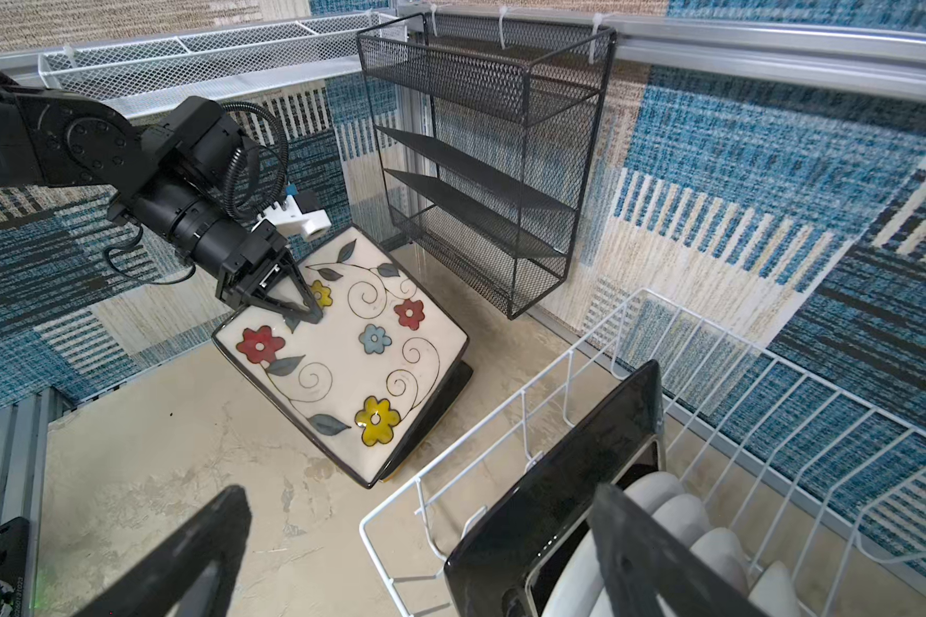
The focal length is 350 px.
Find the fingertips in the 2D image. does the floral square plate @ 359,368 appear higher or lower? higher
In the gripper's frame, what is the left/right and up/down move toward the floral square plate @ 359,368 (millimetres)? left 72 mm, down 147 mm
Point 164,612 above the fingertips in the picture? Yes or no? no
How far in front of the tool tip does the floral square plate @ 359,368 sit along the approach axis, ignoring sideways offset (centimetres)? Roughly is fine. 27 cm
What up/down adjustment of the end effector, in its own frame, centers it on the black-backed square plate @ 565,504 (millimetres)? down 112 mm
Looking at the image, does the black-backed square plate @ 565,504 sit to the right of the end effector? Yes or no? yes
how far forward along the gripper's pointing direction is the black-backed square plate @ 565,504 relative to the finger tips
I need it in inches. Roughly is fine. 3 in
